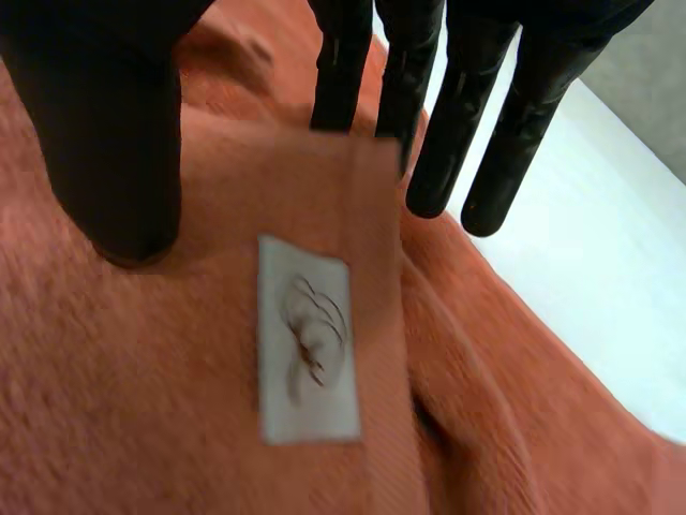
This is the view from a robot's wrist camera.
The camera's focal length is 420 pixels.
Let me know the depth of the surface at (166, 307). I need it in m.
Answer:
0.126 meters.
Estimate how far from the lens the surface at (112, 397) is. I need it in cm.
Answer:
10.4 centimeters.
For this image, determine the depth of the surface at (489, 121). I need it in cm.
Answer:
33.9 centimeters.
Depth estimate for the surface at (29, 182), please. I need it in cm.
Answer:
12.6 centimeters.
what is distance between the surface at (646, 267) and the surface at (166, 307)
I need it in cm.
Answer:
33.5 centimeters.
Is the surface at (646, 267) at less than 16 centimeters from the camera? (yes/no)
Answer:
No.
